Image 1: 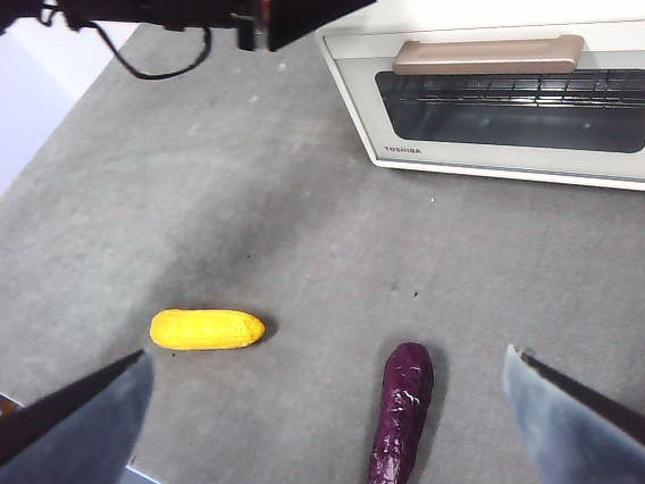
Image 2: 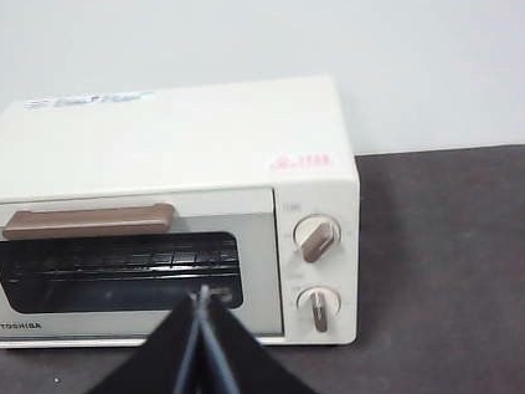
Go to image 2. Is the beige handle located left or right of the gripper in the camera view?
Left.
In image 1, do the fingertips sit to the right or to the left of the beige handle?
Left.
